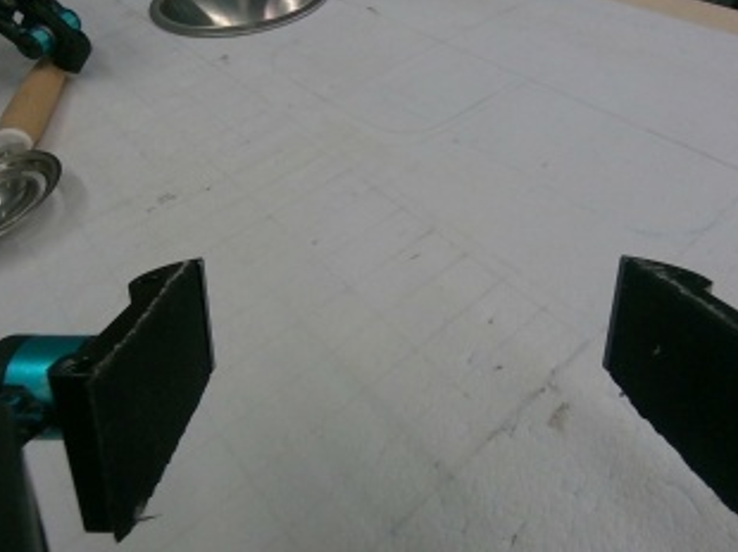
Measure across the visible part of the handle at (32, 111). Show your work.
Physical size ≈ 2.3 cm
Edge pixels: (13, 100), (48, 120)
Size in the image = √((48 − 13)² + (120 − 100)²) = 40 px
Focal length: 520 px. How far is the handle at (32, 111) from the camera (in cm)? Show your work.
Depth = focal length × physical size / size in the image = 520 × 2.3 / 40 = 29.9 cm
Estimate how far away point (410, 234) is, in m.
0.23
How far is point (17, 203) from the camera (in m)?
0.25
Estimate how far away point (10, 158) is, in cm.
26.5
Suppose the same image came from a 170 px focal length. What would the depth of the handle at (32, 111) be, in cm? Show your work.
Depth = focal length × physical size / size in the image = 170 × 2.3 / 40 = 9.8 cm
